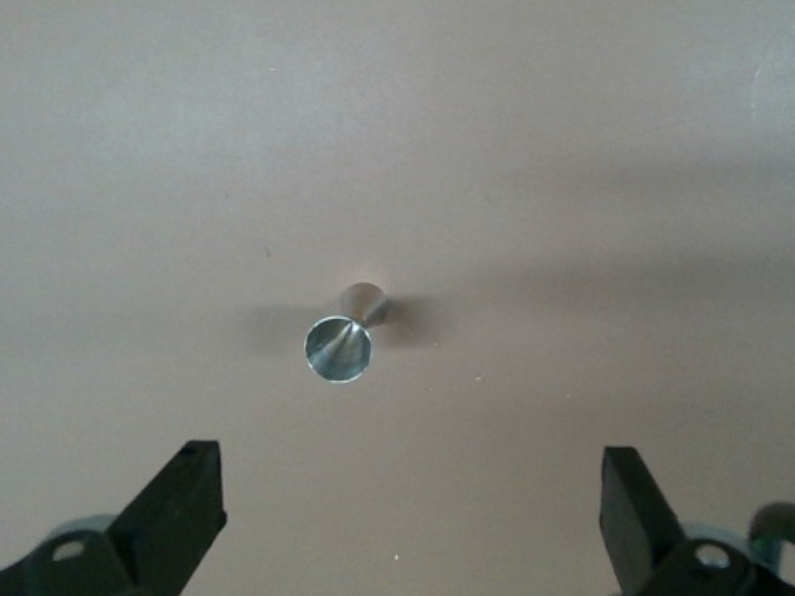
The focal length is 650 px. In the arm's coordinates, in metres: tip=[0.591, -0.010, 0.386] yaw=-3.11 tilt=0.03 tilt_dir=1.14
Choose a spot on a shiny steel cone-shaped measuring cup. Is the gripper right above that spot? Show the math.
Shiny steel cone-shaped measuring cup: pixel (338, 343)
Where the gripper would land: (448, 252)
Gap right in the image ~ -0.081 m
Gap up in the image ~ -0.055 m
Image right, in the arm's axes = (cos(yaw), sin(yaw)) = (cos(-3.11), sin(-3.11)) = (-1.000, -0.032)
Image up, in the arm's axes = (-sin(yaw), cos(yaw)) = (0.032, -1.000)
Move = gap right * image right + gap up * image up = -0.081 * (-1.000, -0.032) + (-0.055) * (0.032, -1.000) = (0.079, 0.058) m
New position = tip + move = (0.591, -0.010) + (0.079, 0.058) = (0.670, 0.048) m
Length of the move = sqrt(0.079**2 + 0.058**2) = 0.098 m
Lined up (within 0.02 m)? 0.098 >= 0.02, so no
